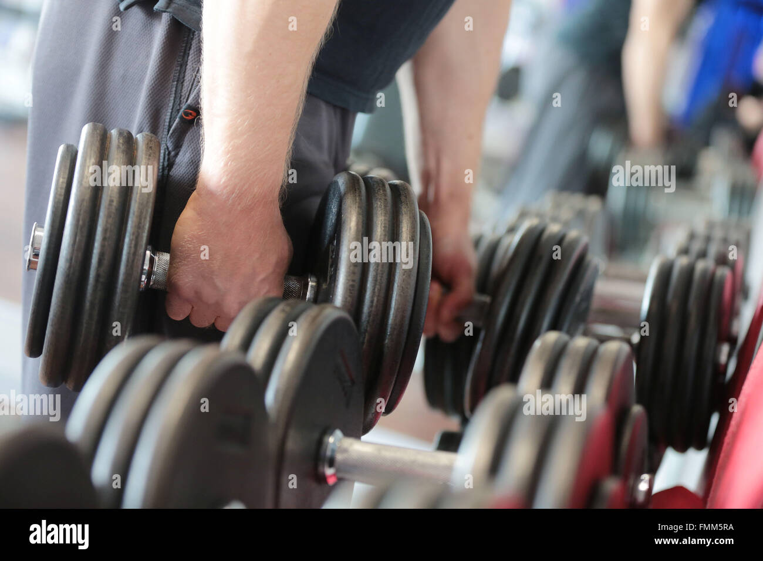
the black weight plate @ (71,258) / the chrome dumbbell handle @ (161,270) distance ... 8.6 cm
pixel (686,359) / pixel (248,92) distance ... 53.7 cm
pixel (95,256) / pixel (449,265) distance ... 47.0 cm
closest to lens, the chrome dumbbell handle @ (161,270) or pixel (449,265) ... The chrome dumbbell handle @ (161,270)
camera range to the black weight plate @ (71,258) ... 82.9 cm
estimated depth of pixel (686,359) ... 111.2 cm
